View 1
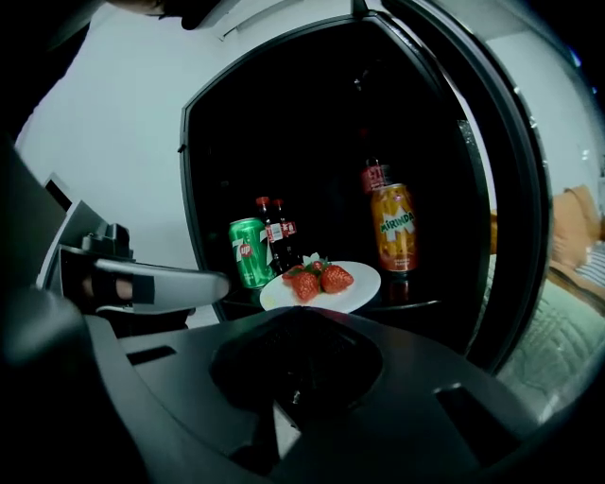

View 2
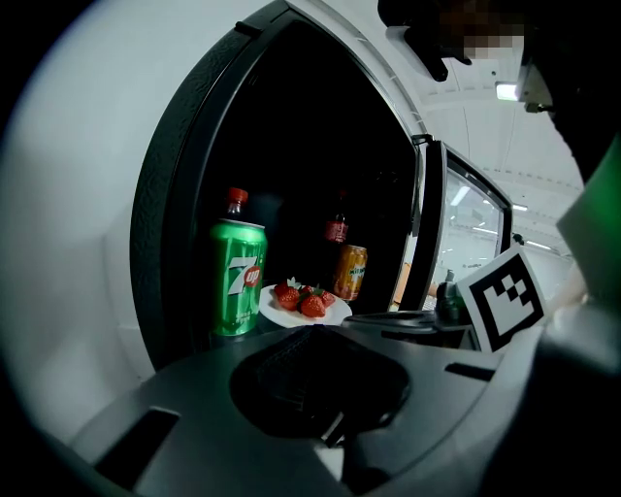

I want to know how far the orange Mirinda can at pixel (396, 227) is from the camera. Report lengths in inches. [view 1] 6.1 inches
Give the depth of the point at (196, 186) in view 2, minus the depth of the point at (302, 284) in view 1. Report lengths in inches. -3.2 inches
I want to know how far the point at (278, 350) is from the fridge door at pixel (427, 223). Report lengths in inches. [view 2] 11.9 inches
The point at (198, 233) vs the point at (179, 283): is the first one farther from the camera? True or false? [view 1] true
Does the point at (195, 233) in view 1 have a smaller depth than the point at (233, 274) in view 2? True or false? false
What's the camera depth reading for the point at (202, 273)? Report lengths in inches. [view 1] 3.6 inches
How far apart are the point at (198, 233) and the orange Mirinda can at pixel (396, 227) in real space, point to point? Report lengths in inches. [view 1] 10.9 inches
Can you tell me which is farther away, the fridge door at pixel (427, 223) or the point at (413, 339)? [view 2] the fridge door at pixel (427, 223)
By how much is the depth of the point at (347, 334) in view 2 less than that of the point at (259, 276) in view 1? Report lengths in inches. 5.2 inches
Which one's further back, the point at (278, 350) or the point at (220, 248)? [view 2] the point at (220, 248)
